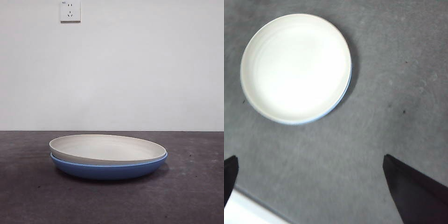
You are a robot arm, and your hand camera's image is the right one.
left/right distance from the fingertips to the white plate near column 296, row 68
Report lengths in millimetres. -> Probably 28 mm to the left.
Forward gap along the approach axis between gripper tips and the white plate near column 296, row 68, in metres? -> Close to 0.294 m.
